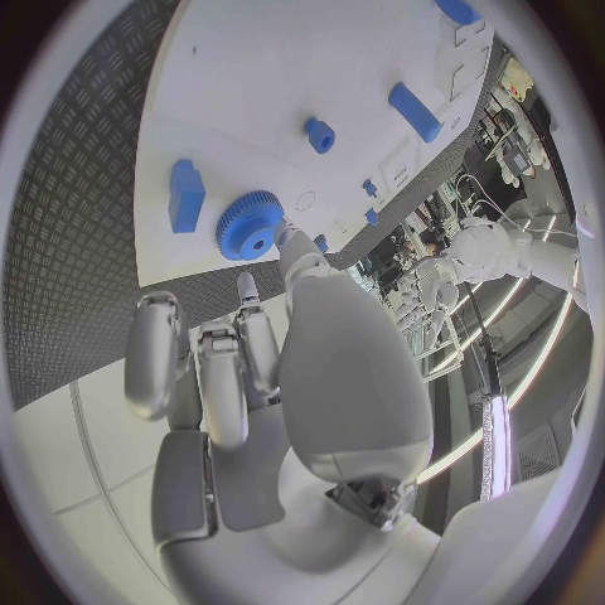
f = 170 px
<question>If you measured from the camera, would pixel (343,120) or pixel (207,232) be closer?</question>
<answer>pixel (343,120)</answer>
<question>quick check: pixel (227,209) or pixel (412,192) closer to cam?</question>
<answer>pixel (227,209)</answer>
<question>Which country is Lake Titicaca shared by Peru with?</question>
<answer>Peru shares Lake Titicaca with Bolivia.</answer>
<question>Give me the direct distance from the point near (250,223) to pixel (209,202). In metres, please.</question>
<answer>0.033</answer>
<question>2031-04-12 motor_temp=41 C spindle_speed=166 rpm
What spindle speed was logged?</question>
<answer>The logged spindle speed was 166 rpm.</answer>
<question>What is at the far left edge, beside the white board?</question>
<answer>It is a dark surface with a raised tread-like pattern.</answer>
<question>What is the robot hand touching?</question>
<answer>Its fingertip appears to be touching the round blue toothed piece.</answer>
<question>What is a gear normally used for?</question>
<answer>A gear is used to pass turning motion from one part of a machine to another.</answer>
